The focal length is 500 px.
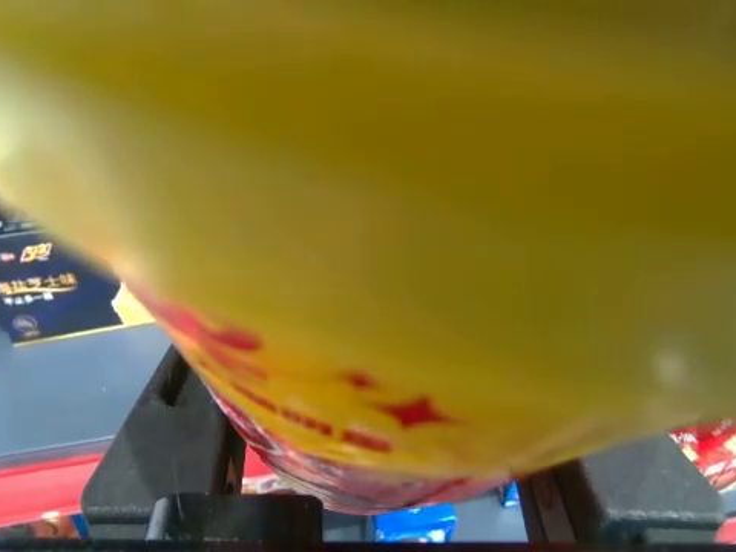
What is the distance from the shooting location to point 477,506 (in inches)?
28.69

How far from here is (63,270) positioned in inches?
14.15

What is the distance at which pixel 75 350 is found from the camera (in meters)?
0.39

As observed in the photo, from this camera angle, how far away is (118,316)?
39.9 centimetres

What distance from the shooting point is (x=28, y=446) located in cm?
32.0

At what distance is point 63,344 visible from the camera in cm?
39.3

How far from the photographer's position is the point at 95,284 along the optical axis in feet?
1.22

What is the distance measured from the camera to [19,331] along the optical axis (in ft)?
1.24

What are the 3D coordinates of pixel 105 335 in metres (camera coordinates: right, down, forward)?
(-0.219, 0.049, 0.403)

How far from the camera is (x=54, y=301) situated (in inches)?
14.63

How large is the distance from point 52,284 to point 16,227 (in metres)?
0.05

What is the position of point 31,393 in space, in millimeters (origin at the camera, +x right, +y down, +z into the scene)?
(-251, 88, 354)

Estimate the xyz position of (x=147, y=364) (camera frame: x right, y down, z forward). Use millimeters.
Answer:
(-173, 69, 383)
